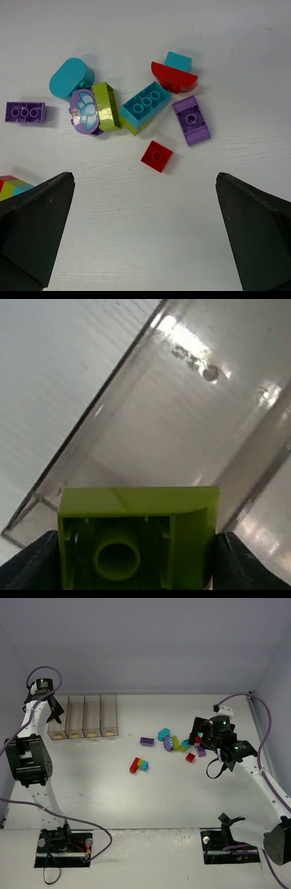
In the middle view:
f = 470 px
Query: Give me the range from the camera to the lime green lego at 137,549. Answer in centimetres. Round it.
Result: 12 cm
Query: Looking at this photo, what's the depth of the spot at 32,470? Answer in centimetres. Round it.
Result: 25 cm
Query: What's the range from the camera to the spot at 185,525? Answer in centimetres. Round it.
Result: 13 cm
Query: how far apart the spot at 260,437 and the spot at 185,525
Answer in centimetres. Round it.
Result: 14 cm
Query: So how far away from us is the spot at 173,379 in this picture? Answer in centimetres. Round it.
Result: 25 cm
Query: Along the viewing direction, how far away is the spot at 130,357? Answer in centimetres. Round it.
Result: 25 cm
